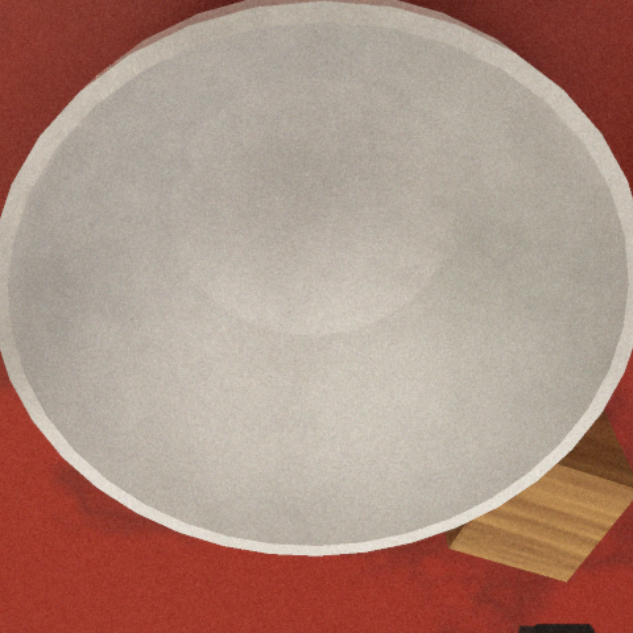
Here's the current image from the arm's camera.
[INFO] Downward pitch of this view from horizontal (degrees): 57
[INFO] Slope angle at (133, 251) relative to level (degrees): 46
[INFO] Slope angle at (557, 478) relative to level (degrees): 0
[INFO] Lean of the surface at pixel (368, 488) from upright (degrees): 17
